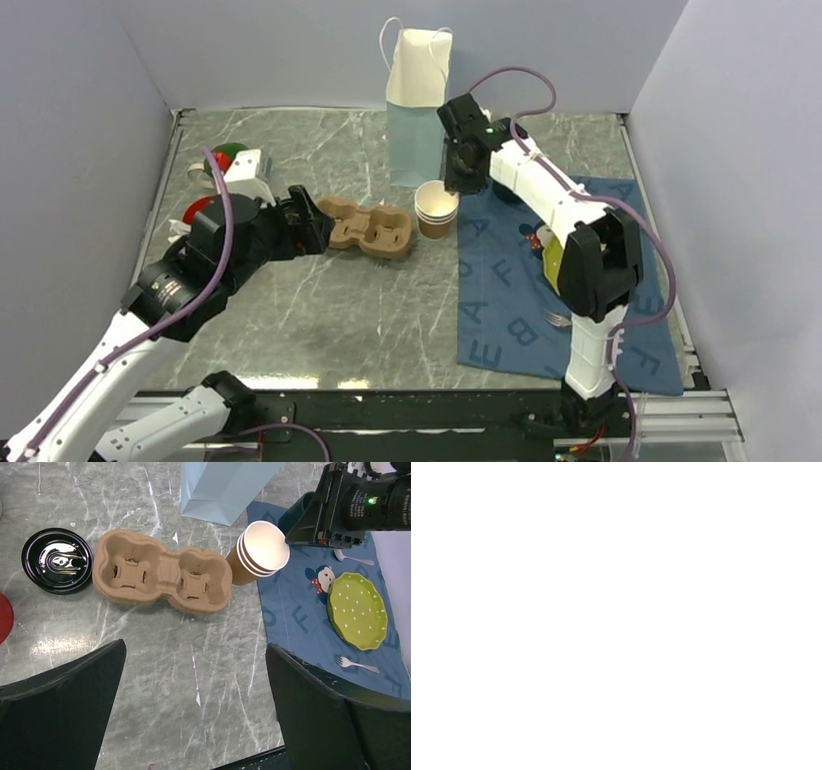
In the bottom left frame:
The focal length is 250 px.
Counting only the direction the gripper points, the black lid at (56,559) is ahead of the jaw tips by 20.8 centimeters.
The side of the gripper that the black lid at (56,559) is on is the left.
